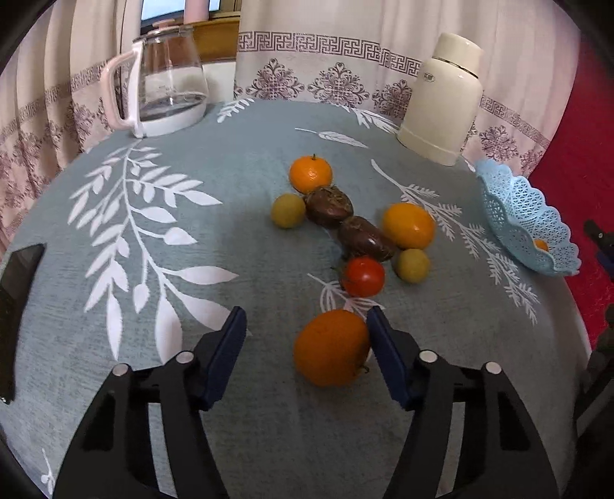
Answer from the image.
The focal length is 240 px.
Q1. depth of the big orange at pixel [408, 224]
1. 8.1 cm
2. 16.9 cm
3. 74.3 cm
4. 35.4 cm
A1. 2

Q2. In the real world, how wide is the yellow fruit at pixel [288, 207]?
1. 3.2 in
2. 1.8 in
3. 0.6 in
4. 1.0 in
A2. 4

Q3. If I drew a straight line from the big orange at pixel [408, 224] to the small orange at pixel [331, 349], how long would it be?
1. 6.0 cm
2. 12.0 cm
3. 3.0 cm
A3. 2

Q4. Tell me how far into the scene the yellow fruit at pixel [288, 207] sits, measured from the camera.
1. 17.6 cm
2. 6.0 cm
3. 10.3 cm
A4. 1

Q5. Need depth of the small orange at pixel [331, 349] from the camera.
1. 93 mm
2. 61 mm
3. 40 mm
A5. 1

